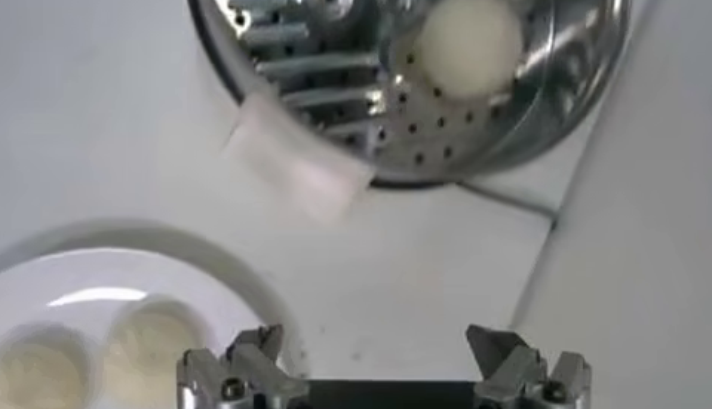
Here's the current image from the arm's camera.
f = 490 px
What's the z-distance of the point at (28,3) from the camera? 16.5 in
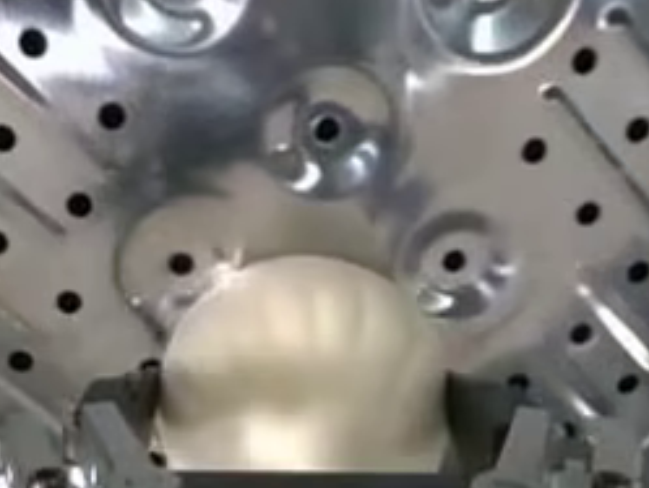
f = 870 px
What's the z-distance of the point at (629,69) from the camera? 8.4 in
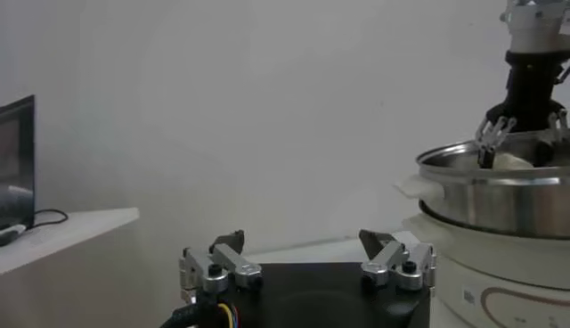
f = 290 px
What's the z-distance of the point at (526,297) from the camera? 12.3 in
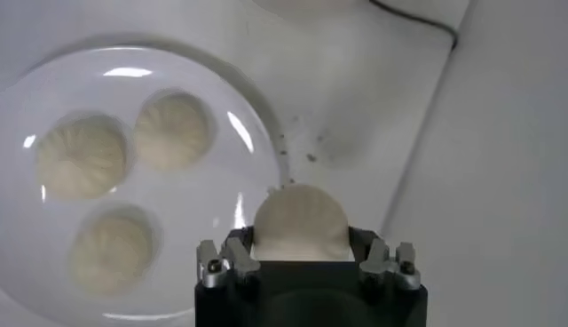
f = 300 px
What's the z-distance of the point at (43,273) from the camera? 12.5 in
